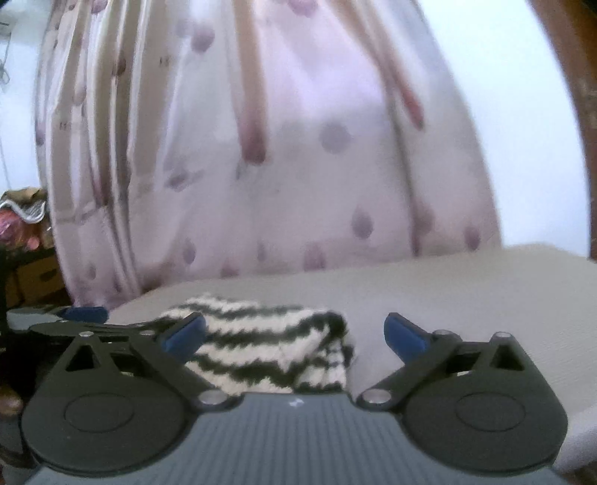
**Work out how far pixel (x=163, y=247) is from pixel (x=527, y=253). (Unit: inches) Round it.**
38 in

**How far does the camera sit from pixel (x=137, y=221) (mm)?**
756 mm

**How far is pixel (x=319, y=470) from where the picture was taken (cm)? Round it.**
4 cm

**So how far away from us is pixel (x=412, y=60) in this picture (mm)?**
542 mm

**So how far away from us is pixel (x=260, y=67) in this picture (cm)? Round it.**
60 cm

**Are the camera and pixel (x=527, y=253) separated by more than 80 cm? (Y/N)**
N

